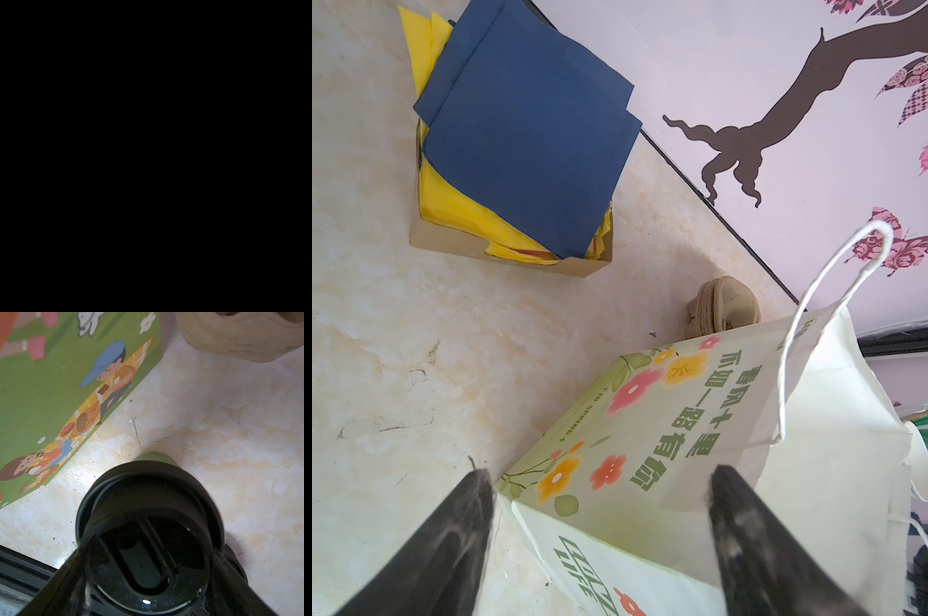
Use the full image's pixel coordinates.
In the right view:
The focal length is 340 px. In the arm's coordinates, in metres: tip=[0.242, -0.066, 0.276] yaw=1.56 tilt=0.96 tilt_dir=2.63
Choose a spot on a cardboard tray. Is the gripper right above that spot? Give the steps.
Cardboard tray: pixel (452, 239)
Going straight down, the gripper lands at: (420, 446)
Gap right in the picture: about -0.005 m, after correcting for the viewing angle (in raw pixels, the point is right of the landing spot)
Gap up in the picture: about 0.170 m
Picture right, in the arm's axes = (cos(yaw), sin(yaw)) = (cos(1.56), sin(1.56)) = (0.011, 1.000)
Picture up, in the arm's axes = (-sin(yaw), cos(yaw)) = (-1.000, 0.011)
Move = gap right * picture right + gap up * picture up = -0.005 * (0.011, 1.000) + 0.170 * (-1.000, 0.011) = (-0.170, -0.003) m
New position = tip + move = (0.242, -0.066) + (-0.170, -0.003) = (0.072, -0.069) m
Distance to move = sqrt((-0.170)^2 + (-0.003)^2) = 0.170 m
Lined up (within 0.02 m)? 0.170 >= 0.02, so no
